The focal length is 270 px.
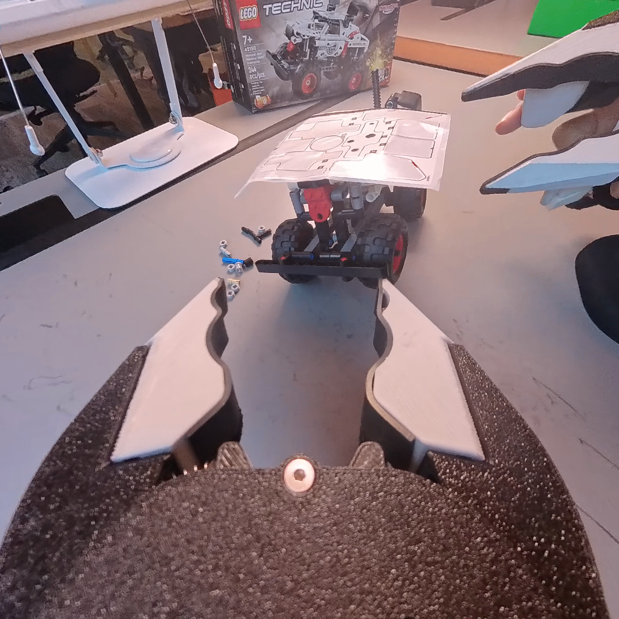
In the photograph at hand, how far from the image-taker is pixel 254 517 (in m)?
0.047

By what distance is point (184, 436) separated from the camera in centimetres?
6.2

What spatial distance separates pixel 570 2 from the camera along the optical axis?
448mm

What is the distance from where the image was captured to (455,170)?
0.339 m

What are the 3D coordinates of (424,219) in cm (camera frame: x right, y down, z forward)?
(12.6, -10.0, 29.2)

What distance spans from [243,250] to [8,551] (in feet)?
0.815

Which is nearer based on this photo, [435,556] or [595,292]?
[435,556]

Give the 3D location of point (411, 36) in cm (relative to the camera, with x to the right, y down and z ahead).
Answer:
(20.6, -56.0, 53.9)

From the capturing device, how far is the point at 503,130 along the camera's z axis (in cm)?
22.3

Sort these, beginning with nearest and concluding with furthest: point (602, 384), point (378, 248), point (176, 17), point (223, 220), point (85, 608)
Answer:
point (85, 608), point (378, 248), point (602, 384), point (223, 220), point (176, 17)

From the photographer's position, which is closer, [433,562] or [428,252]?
[433,562]

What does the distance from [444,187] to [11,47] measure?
1.465 ft

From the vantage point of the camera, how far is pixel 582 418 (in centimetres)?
17.7

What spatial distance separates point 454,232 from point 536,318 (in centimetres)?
11.1

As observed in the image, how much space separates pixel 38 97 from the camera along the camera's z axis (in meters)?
1.431

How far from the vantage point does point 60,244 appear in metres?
0.304

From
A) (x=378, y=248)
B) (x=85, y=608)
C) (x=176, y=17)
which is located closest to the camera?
(x=85, y=608)

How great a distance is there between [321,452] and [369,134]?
207mm

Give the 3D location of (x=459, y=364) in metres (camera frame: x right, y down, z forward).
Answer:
(0.047, 0.017, 0.084)

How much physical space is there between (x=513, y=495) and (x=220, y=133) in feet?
1.727

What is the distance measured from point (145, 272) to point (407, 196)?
27.3cm

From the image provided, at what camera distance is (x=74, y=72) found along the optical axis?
1476mm

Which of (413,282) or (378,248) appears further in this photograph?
(413,282)
